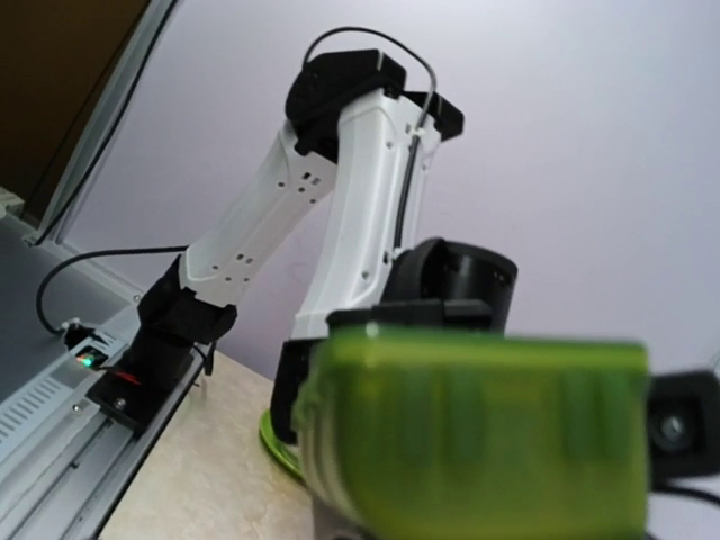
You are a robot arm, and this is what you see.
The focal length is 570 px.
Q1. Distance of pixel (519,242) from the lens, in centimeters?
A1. The camera is 81.6 centimeters from pixel (519,242).

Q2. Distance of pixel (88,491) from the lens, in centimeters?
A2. The camera is 42.3 centimeters from pixel (88,491).

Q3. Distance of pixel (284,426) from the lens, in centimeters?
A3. The camera is 32.2 centimeters from pixel (284,426).

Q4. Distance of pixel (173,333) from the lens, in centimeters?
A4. The camera is 58.2 centimeters from pixel (173,333).

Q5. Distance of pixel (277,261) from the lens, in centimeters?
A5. The camera is 81.3 centimeters from pixel (277,261).

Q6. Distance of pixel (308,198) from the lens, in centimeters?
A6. The camera is 49.1 centimeters from pixel (308,198).

